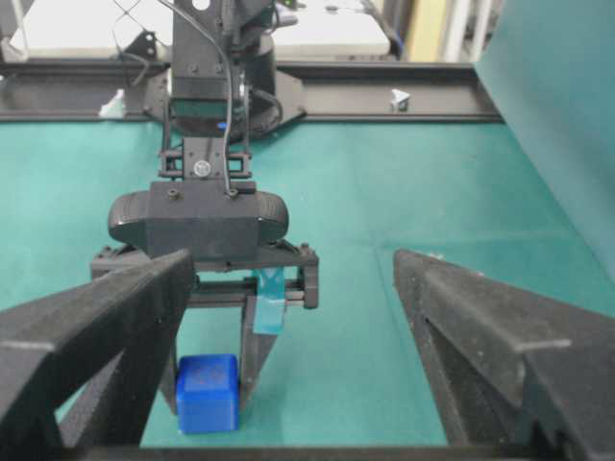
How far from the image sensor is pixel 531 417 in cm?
8.5

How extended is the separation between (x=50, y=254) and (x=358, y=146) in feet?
1.18

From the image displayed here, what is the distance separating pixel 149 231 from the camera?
0.32 m

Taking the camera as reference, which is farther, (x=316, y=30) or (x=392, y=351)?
(x=316, y=30)

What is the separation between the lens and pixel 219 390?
1.286ft

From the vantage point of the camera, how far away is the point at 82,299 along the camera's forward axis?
0.361 feet

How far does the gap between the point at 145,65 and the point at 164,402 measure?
51.0 cm

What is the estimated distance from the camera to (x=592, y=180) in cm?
61.2

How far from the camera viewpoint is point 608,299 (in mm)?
560

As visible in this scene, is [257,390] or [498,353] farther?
[257,390]

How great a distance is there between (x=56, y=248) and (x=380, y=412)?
31.9 cm

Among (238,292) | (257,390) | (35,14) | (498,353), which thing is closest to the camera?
(498,353)

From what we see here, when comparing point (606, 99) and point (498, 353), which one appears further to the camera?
point (606, 99)

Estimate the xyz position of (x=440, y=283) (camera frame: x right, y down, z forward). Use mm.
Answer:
(27, 9, 122)

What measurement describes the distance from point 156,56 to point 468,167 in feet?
1.42

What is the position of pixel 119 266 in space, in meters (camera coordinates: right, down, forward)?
(-0.103, 0.015, 0.353)

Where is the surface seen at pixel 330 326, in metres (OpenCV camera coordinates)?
(0.023, 0.070, 0.511)

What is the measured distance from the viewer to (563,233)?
2.073ft

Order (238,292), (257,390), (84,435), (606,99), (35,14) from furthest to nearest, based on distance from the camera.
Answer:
1. (35,14)
2. (606,99)
3. (257,390)
4. (238,292)
5. (84,435)

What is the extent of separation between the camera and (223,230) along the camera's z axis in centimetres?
32.1

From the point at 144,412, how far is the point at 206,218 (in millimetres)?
198

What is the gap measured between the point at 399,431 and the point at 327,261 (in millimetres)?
184

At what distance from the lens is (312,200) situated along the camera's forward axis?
64.5cm
